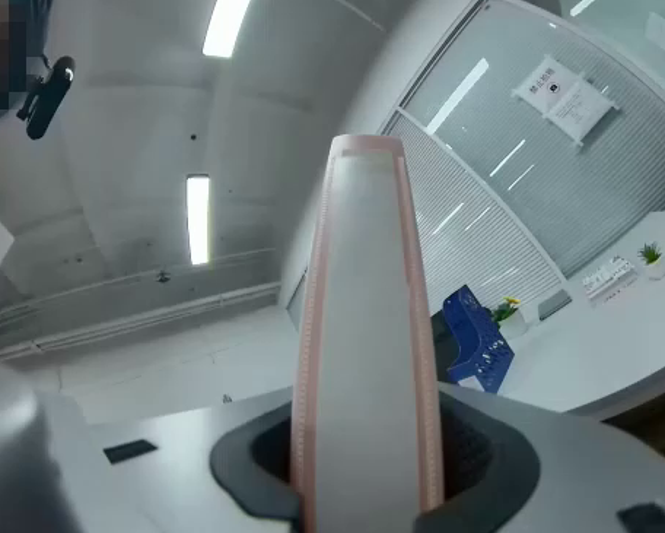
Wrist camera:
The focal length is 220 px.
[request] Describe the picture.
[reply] A gripper's wide-angle view shows a tall white object with pink edges held upright in an office-like room, with a blue holder and small potted plants on a white surface, and glass partitions behind.
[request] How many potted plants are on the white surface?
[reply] There are two potted plants.
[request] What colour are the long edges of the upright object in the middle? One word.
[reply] Pink
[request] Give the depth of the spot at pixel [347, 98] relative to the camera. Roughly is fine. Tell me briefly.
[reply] Somewhere near 6 ft.
